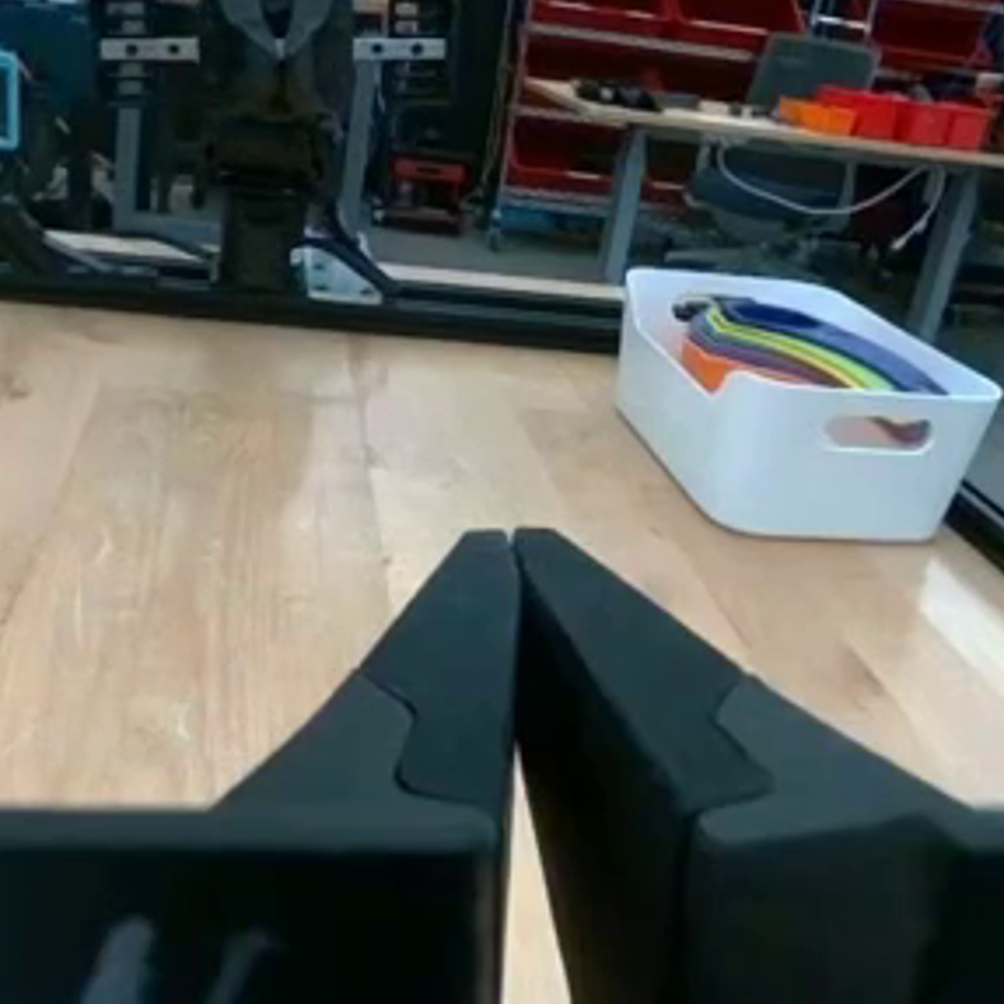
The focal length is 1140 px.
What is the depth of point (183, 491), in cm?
50.2
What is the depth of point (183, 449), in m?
0.545
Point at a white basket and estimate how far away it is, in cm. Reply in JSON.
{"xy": [743, 442], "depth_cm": 51.9}
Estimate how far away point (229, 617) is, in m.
0.414
